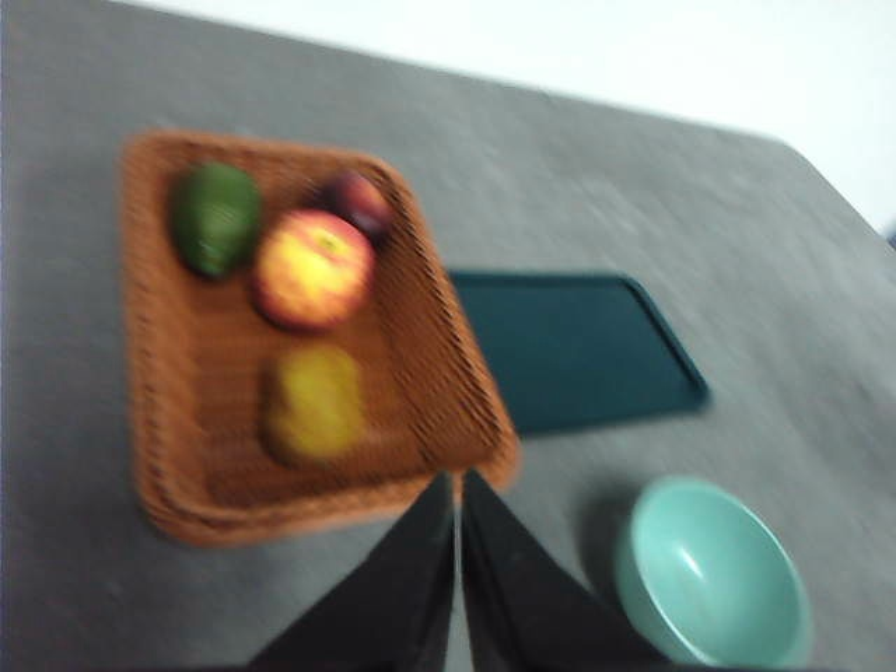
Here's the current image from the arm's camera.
Question: For a 10 cm opening, is the yellow-brown fruit at (314, 405) narrow enough? Reply YES or NO.
Answer: YES

Question: Along its longest axis, how long is the green fruit at (213, 216)? Roughly is fine.
Answer: That's around 7 cm.

